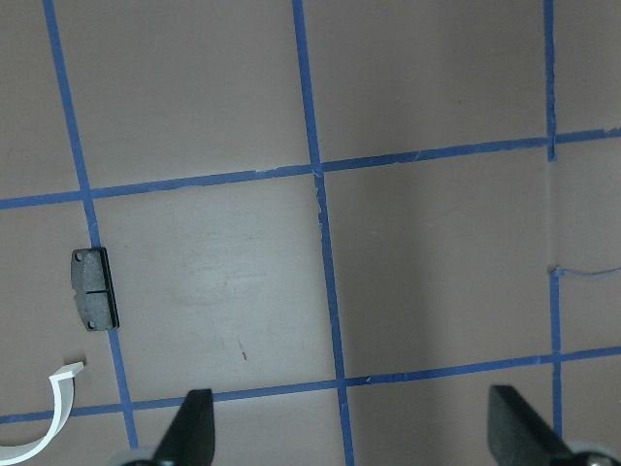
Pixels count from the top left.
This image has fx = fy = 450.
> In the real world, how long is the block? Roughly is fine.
about 90 millimeters
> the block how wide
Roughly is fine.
about 41 millimeters
